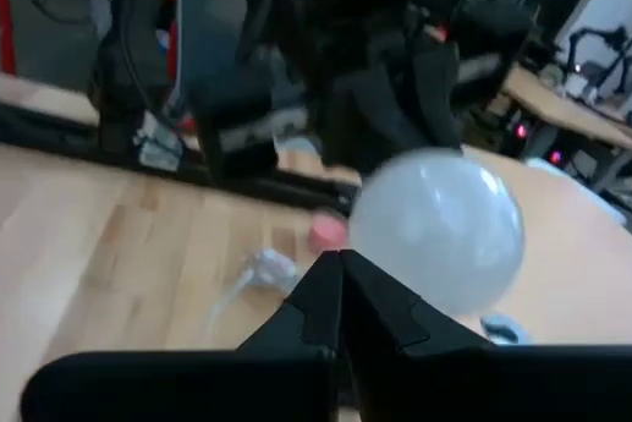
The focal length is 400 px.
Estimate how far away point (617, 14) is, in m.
3.477
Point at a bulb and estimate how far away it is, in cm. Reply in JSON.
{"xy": [437, 230], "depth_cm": 13.0}
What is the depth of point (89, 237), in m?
0.441
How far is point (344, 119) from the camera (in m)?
0.186
